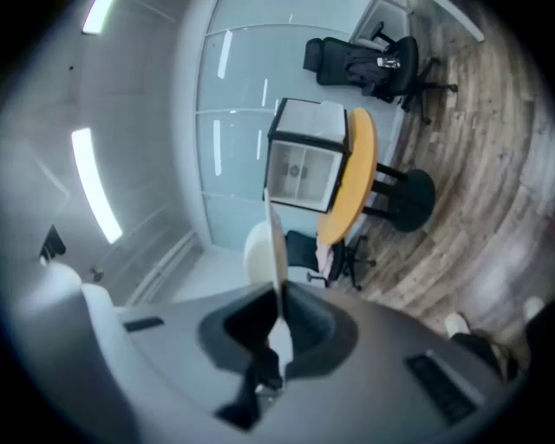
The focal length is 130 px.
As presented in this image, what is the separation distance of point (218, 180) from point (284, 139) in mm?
1293

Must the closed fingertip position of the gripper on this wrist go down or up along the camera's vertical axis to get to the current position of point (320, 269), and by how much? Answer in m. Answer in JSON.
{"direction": "down", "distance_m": 0.569}

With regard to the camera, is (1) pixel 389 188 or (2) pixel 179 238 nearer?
(1) pixel 389 188

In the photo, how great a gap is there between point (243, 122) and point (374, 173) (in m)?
1.384

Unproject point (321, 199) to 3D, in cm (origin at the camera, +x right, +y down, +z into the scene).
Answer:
(31.9, -14.7, 96.0)

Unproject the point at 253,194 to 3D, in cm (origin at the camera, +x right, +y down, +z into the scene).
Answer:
(-32.6, -31.3, 163.0)

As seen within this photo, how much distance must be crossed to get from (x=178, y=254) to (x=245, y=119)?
7.595 ft

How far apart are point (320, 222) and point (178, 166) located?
210.6 centimetres

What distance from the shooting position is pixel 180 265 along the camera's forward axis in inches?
83.01

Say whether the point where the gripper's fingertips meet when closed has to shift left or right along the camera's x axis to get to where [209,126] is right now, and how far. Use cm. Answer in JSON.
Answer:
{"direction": "left", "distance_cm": 82.6}

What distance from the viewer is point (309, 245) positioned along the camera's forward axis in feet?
5.592

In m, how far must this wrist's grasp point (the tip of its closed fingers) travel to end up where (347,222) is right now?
0.573

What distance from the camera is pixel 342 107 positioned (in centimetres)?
63.6

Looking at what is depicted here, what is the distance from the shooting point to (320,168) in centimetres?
89.2

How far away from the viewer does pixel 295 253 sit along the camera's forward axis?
1694mm

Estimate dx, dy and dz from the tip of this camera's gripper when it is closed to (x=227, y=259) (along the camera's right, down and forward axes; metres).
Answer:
(-0.951, 0.700, 2.170)

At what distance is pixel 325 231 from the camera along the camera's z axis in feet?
2.910

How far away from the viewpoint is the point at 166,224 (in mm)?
2139

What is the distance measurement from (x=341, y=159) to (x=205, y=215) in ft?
6.694

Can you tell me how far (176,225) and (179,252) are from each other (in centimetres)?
66.9

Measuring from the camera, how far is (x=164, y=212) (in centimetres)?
205.7

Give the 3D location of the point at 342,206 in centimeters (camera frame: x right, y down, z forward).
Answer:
(34.3, -6.7, 66.1)

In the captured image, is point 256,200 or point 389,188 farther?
point 256,200

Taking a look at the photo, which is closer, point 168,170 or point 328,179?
point 328,179

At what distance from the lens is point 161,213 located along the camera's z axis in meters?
1.993

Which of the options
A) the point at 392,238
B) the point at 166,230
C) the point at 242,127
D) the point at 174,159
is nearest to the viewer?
the point at 392,238

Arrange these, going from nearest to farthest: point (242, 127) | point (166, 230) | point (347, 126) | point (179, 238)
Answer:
point (347, 126)
point (242, 127)
point (166, 230)
point (179, 238)
